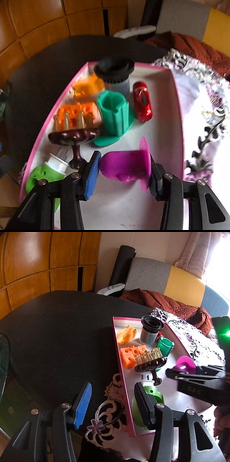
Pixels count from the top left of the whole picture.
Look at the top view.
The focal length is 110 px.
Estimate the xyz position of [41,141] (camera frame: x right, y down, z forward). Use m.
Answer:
(-0.108, 0.036, 0.138)

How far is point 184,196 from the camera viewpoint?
56 millimetres

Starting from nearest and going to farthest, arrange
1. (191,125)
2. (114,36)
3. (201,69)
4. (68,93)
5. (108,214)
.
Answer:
(108,214) < (191,125) < (68,93) < (201,69) < (114,36)

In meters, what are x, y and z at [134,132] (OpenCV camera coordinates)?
(0.028, 0.025, 0.158)

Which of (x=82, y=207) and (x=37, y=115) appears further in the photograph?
(x=37, y=115)

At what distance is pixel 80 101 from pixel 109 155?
0.136 meters

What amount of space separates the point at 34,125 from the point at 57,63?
0.250 metres

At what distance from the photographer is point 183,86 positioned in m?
0.211

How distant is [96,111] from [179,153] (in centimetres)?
12.8

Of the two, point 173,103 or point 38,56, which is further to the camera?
point 38,56

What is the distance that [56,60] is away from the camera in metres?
0.359

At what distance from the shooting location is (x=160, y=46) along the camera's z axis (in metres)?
0.551

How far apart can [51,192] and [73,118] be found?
113 mm

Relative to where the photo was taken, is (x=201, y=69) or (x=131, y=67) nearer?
(x=131, y=67)

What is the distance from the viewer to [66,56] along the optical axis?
0.357m

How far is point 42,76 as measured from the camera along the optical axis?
0.300 meters

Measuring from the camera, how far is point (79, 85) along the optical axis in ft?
0.641

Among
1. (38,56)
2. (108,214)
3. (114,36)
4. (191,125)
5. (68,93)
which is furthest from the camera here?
(114,36)

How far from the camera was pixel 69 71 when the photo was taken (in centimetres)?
28.5

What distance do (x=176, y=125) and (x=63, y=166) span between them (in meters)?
0.159

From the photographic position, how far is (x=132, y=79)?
0.750ft

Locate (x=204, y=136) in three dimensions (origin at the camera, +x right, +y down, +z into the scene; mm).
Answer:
(154, 34, 150)

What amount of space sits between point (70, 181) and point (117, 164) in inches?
1.64
